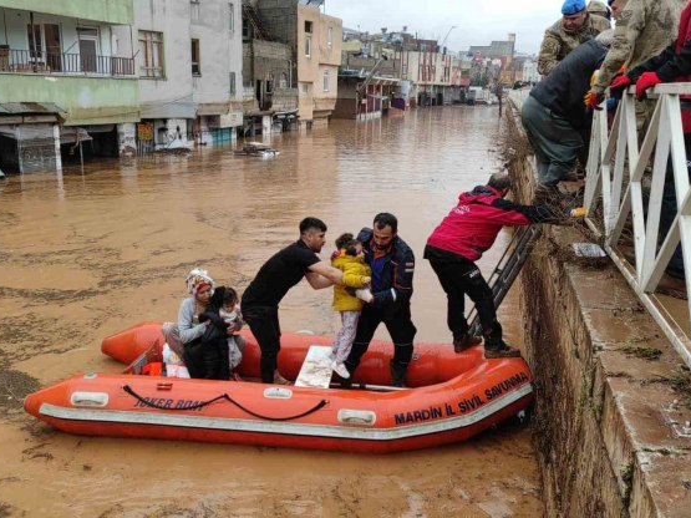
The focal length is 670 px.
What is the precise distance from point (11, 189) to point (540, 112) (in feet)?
47.8

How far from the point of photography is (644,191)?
5.34 meters

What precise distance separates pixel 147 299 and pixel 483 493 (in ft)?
18.5

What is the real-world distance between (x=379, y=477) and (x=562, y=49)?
17.7 ft

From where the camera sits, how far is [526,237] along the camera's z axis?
5490mm

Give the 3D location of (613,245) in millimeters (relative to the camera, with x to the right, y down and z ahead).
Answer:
(1845, -90, 4638)

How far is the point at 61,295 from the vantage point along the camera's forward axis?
29.5ft

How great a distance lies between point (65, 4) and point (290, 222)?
10.8 metres

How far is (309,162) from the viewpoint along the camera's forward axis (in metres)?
24.9

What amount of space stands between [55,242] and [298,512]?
8.98 meters

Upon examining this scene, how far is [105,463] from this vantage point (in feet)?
16.6

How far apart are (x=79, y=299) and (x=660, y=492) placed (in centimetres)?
809

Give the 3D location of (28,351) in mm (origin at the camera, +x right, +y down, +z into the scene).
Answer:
(-3357, 981, 7114)

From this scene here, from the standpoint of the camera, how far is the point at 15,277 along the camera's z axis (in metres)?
9.78

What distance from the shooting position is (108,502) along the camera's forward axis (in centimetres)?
464

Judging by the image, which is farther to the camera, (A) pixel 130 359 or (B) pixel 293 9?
(B) pixel 293 9

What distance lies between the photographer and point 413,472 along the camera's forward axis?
4.93m

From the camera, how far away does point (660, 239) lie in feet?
15.8

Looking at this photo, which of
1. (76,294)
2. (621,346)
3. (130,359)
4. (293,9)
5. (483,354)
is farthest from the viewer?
(293,9)

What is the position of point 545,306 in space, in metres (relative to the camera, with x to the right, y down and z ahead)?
(1.59, 0.38, 5.34)

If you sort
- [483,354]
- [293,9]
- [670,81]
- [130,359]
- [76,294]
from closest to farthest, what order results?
[670,81], [483,354], [130,359], [76,294], [293,9]

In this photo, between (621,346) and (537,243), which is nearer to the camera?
(621,346)

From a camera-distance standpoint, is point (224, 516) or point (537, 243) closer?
point (224, 516)
